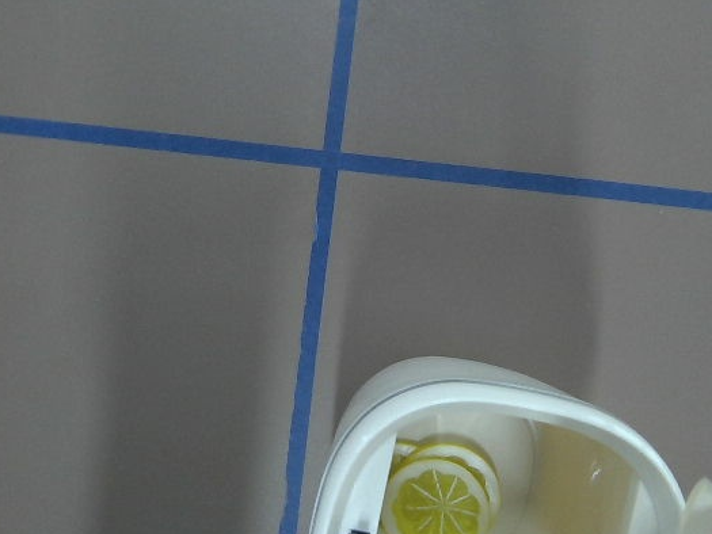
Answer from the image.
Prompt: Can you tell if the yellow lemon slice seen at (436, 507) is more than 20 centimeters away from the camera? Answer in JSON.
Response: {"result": true}

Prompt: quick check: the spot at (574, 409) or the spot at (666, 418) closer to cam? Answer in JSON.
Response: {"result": "spot at (574, 409)"}

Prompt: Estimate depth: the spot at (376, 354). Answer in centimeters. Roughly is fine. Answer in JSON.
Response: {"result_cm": 35}

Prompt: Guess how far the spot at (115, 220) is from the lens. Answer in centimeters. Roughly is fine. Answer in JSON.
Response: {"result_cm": 36}

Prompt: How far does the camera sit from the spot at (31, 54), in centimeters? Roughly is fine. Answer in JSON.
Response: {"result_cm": 36}

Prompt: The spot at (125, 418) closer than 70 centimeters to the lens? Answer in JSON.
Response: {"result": true}

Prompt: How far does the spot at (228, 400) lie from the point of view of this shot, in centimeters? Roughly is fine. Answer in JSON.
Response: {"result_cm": 35}

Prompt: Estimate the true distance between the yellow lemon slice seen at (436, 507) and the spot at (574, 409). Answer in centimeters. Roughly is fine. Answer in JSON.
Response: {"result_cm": 14}

